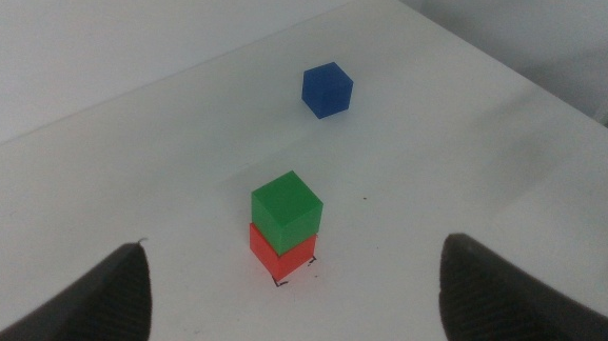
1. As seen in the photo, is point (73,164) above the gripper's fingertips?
Yes.
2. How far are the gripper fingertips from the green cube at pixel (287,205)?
It's 326mm.
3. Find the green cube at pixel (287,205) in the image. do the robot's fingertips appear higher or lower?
The robot's fingertips are lower in the image.
